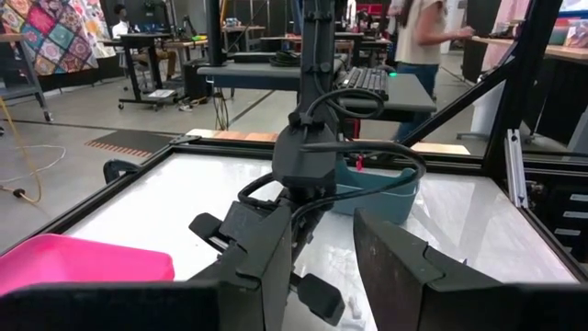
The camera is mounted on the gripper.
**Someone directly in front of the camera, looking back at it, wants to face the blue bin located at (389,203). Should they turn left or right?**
left

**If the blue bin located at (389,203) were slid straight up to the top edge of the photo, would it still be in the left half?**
no

